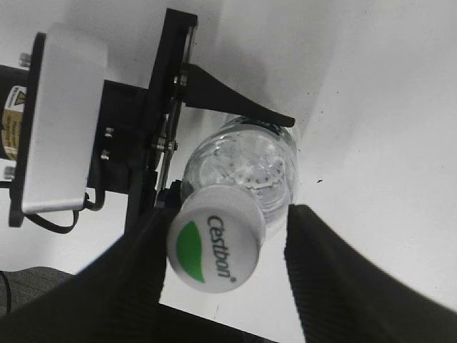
To line the gripper up with the cap located at (213,246), it needs to move 4 mm to the left.
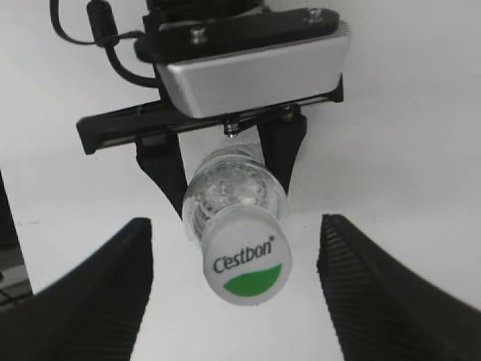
To line the gripper up with the white cap located at (246,263), it needs to move 2 mm to the right.
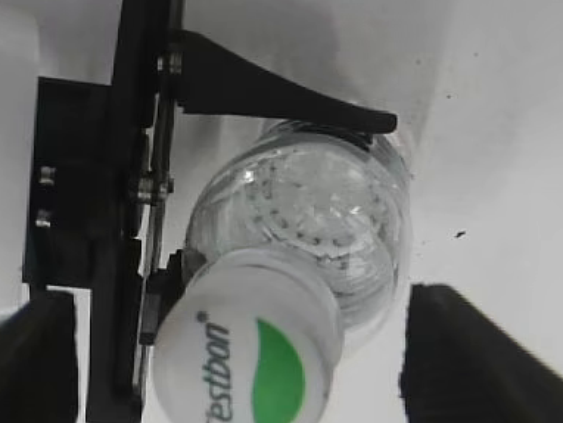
To line the gripper up with the bottle located at (313,224), it needs to move 18 mm to the right.
